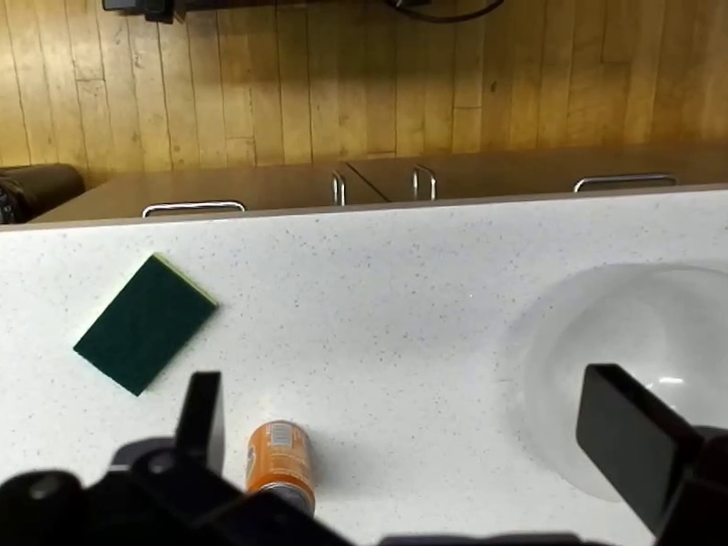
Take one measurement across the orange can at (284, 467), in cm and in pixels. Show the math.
Physical size ≈ 5.2 cm
Endpoints: (247, 467), (310, 467)
Size in pixels = 310 − 247 = 63 px
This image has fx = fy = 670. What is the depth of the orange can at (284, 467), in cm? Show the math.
Distance from the camera = focal length × physical size ÷ size in pixels = 670 × 5.2 ÷ 63 = 55.3 cm
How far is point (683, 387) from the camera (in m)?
0.60
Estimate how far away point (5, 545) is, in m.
0.10
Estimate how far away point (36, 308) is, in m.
0.58
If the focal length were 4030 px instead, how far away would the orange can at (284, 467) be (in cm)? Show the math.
Distance from the camera = focal length × physical size ÷ size in pixels = 4030 × 5.2 ÷ 63 = 332.6 cm
